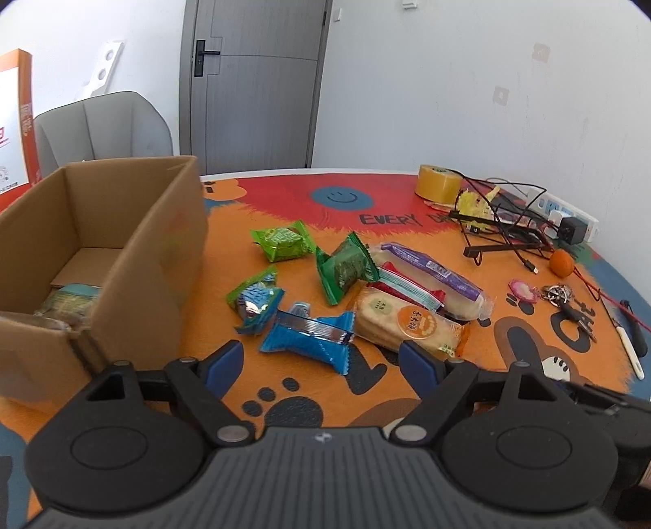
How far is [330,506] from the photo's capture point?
1.56 inches

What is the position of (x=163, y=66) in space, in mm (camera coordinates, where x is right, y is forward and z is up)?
(-902, 1245, 1173)

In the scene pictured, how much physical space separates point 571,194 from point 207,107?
5.958 ft

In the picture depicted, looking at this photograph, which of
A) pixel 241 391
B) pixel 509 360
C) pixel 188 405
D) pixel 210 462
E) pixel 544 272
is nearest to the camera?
pixel 210 462

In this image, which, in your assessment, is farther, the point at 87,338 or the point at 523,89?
the point at 523,89

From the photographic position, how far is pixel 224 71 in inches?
56.05

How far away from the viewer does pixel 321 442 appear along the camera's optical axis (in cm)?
5.7

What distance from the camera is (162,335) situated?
0.147 meters

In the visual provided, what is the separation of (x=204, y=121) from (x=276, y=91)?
484mm

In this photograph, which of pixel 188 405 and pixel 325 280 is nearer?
pixel 188 405

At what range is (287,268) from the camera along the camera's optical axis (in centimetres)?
28.8

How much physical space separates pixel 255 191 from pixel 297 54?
164.4cm

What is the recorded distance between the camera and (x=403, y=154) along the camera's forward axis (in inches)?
45.03

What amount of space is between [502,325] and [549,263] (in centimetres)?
22.6

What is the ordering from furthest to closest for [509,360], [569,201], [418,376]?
[569,201], [509,360], [418,376]

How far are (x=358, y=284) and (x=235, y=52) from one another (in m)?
1.787

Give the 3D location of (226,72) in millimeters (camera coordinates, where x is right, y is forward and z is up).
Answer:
(-561, 1434, 1183)

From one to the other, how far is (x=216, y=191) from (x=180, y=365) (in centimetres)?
38.0

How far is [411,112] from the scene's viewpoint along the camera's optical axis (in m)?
1.034

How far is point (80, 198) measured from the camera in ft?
0.741

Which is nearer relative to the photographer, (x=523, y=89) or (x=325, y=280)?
(x=325, y=280)

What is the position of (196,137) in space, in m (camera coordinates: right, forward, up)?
(-0.768, 1.611, 0.828)

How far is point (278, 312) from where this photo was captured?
0.209 meters
